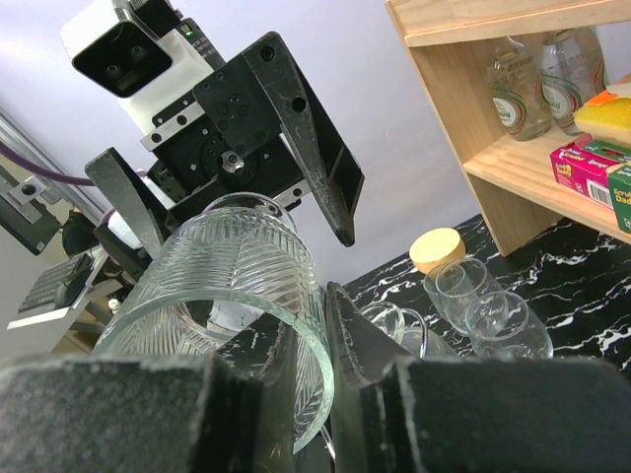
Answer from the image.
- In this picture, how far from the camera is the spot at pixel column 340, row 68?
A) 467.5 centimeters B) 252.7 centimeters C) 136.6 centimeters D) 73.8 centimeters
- D)
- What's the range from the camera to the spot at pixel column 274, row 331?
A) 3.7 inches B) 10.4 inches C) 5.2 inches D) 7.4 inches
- A)
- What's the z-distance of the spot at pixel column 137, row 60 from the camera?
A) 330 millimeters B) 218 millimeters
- B)
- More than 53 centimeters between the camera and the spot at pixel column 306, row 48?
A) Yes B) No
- A)
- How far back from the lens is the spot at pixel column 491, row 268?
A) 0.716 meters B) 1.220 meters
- A)
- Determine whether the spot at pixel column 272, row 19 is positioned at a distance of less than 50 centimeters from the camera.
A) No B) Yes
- A)
